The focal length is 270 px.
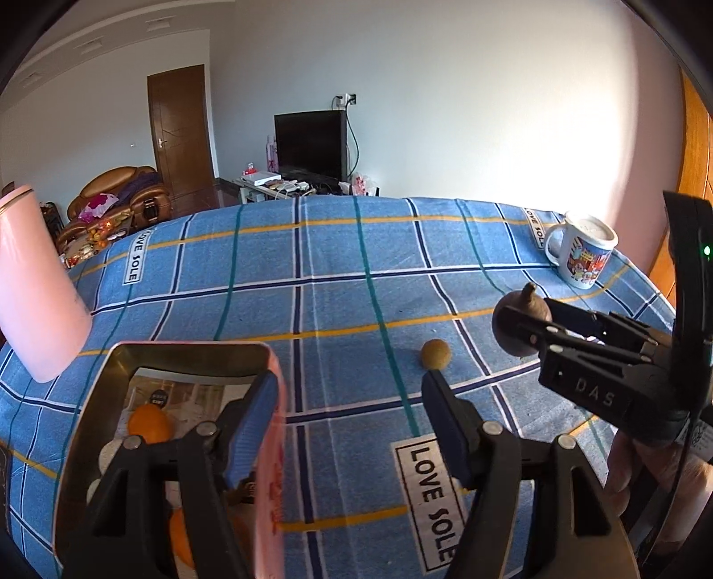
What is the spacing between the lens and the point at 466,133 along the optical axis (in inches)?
37.61

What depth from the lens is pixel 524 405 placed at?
176 mm

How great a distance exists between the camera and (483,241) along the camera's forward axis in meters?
0.34

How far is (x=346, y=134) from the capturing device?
1.29 meters

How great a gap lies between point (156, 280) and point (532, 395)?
1.388 ft

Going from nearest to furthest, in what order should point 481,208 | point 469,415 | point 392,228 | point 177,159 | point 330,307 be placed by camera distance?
point 469,415 → point 330,307 → point 392,228 → point 481,208 → point 177,159

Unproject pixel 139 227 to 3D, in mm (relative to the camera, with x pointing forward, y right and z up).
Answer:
(2170, -2217, 820)

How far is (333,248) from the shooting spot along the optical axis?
0.32m

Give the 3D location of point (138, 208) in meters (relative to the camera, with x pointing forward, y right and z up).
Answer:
(2.165, -2.273, 1.042)

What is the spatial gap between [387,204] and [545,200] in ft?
3.13

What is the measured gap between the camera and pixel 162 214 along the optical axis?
241.3cm

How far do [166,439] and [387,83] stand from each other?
1603 millimetres

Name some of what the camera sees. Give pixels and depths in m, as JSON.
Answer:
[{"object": "open tin", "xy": [187, 351], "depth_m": 0.175}, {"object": "held fruit", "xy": [507, 343], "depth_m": 0.161}, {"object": "blue checked cloth", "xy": [334, 267], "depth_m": 0.306}]

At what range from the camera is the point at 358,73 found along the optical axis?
1149 mm

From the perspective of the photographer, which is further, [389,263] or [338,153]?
[338,153]

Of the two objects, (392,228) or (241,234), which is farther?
(392,228)

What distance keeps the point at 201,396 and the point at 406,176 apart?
4.698 feet

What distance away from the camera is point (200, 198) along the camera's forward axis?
3.18 metres
